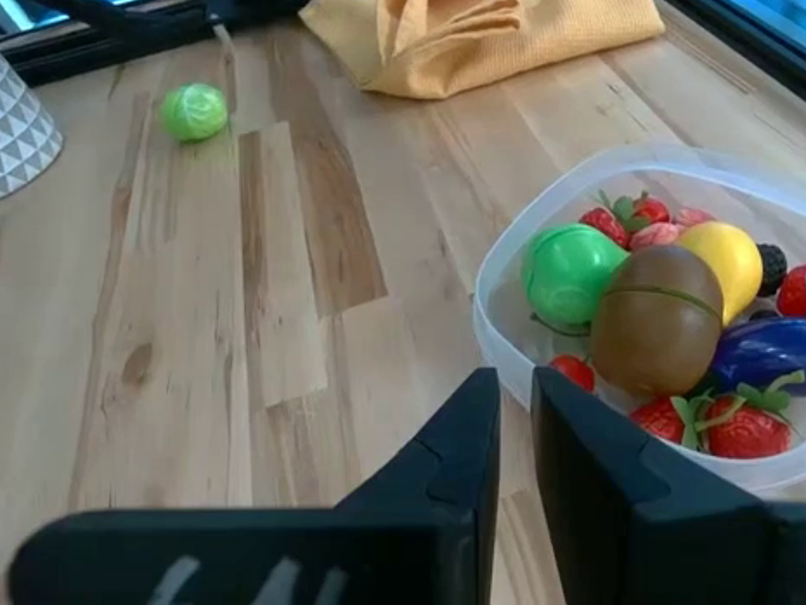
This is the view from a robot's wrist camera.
> First claim: the green ball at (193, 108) is nearer the camera than the tupperware. Second claim: the tupperware is nearer the camera than the green ball. Which is false, the first claim or the second claim?
the first claim
> Compared with the green ball, does the purple eggplant have more room between it and the photo's top edge?
yes
> To focus on the tupperware instead of the green ball, should a photographer set the lens farther or nearer?
nearer
> If the arm slides the produce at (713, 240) to the left in the image, does that move it away from or toward the green ball?
toward
> If a pointer landed on the green ball when it was meant for the purple eggplant, which direction would correct it, left or right?
right
> After a quarter turn to the right, which edge would the tupperware be closer to, the top or bottom?
bottom
